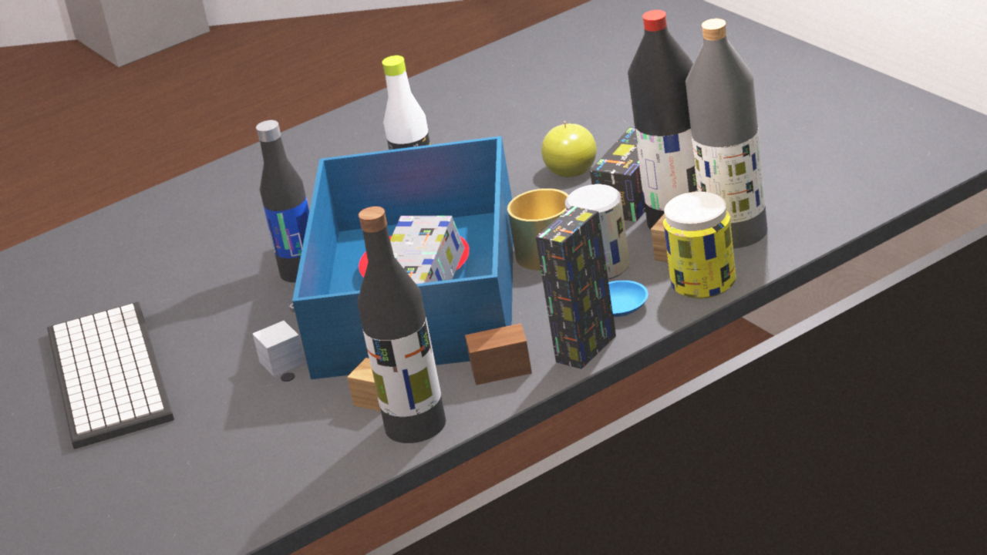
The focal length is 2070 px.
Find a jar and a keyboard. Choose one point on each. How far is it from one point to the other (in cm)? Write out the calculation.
Jar: at (699, 245), depth: about 263.5 cm
Keyboard: at (108, 375), depth: about 271.3 cm
Offset in the image plane: about 78.6 cm
Depth offset = 271.3 - 263.5 = 7.8 cm
Total distance = sqrt(offset in the image plane^2 + depth offset^2) = sqrt(78.6^2 + 7.8^2) = 79.0 cm
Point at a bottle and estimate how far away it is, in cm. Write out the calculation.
Location: (282, 201)
Edge pixels: (263, 205), (306, 196)
Size in the image = sqrt((306 - 263)^2 + (205 - 196)^2) = 44 px
Physical size: about 6.0 cm
Distance from the camera = focal length * physical size / size in the image = 2070 * 6.0 / 44 = 282.3 cm
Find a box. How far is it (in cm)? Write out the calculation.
Location: (576, 286)
Edge pixels: (565, 211), (587, 363)
Size in the image = sqrt((587 - 565)^2 + (363 - 211)^2) = 154 px
Physical size: about 19.7 cm
Distance from the camera = focal length * physical size / size in the image = 2070 * 19.7 / 154 = 264.8 cm
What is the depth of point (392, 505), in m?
3.457
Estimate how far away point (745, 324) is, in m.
3.765
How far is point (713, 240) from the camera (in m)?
2.635
